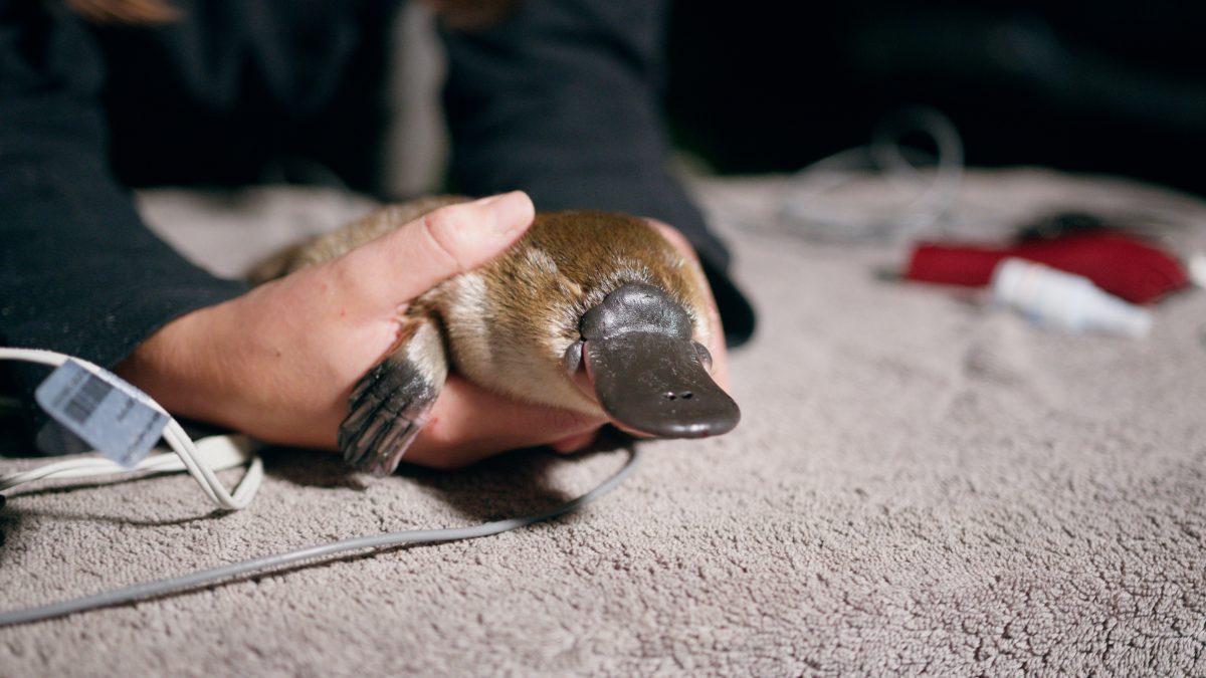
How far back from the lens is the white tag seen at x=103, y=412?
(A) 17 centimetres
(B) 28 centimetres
B

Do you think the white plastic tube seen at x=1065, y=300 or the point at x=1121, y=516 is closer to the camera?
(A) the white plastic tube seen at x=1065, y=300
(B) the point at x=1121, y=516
B

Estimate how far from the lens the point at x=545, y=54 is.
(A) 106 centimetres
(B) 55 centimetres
B

